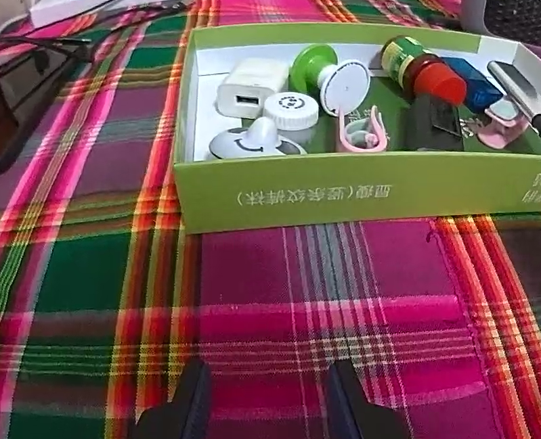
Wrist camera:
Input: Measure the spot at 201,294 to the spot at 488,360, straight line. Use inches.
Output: Straight line: 4.1 inches.
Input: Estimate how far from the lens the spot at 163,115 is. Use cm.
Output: 23.1 centimetres or so.
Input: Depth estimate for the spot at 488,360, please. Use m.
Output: I'd say 0.125 metres.
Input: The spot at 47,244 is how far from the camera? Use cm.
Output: Roughly 16.3 centimetres from the viewpoint.
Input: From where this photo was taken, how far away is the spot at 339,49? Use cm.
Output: Roughly 25.7 centimetres from the viewpoint.
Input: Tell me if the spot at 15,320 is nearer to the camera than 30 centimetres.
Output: yep
